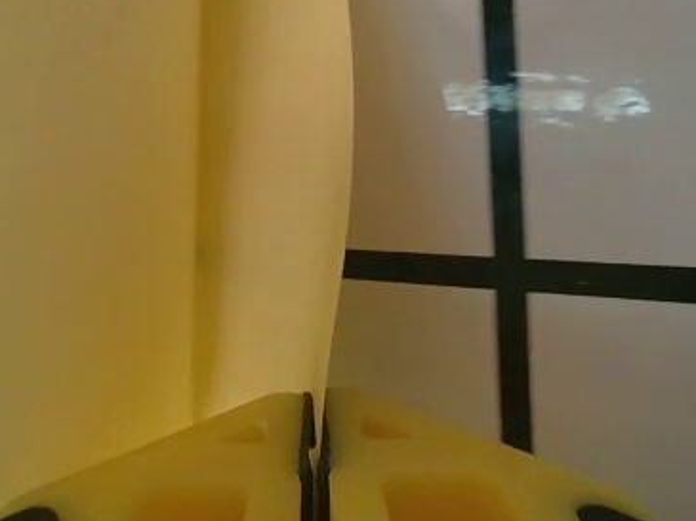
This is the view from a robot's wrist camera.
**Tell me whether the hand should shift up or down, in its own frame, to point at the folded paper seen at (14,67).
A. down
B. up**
B

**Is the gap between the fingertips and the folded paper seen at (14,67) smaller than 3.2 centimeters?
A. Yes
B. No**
B

